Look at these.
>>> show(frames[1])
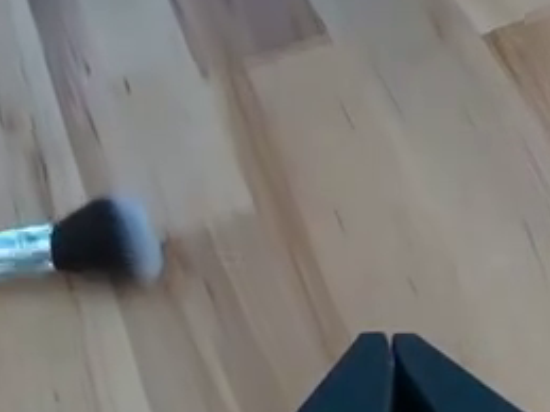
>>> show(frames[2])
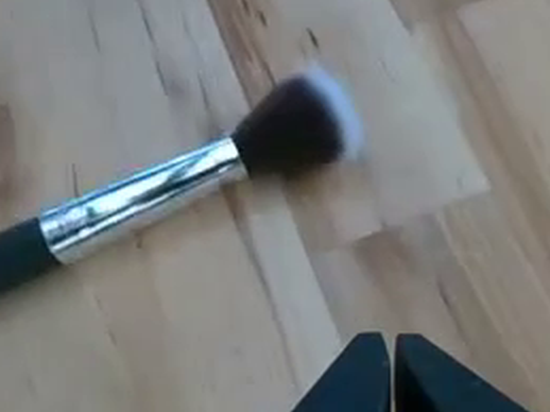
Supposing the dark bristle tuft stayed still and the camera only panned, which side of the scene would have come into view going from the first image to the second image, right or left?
left
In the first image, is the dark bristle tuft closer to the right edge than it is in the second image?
no
